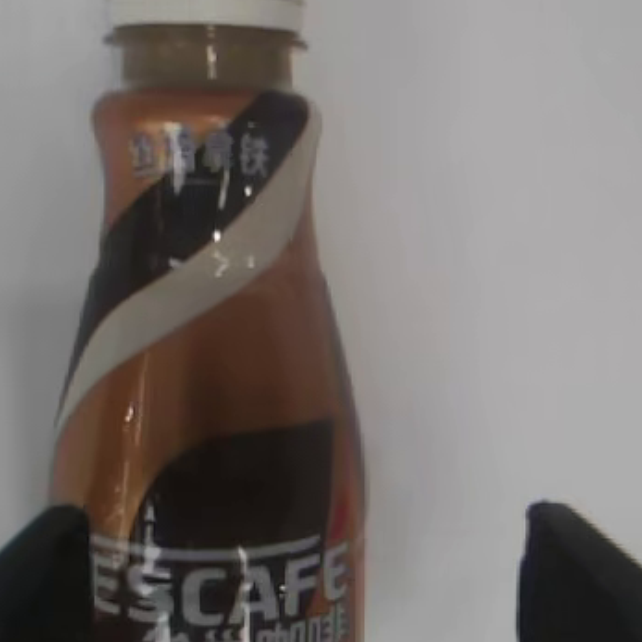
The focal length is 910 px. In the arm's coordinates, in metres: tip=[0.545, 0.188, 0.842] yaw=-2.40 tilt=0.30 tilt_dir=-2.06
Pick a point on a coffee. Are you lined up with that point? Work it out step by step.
Coffee: pixel (208, 472)
Spot straight below the gripper: (265, 496)
Error right in the image: about -0.009 m
Error up in the image: about 0.004 m
Image right, in the arm's axes = (cos(yaw), sin(yaw)) = (cos(-2.40), sin(-2.40)) = (-0.737, -0.675)
Image up, in the arm's axes = (-sin(yaw), cos(yaw)) = (0.675, -0.737)
Move = error right * image right + error up * image up = -0.009 * (-0.737, -0.675) + 0.004 * (0.675, -0.737) = (0.009, 0.003) m
Target = tip + move = (0.545, 0.188) + (0.009, 0.003) = (0.554, 0.191) m
Distance to move = sqrt(0.009^2 + 0.003^2) = 0.009 m
Lined up (within 0.02 m)? 0.009 < 0.02, so yes
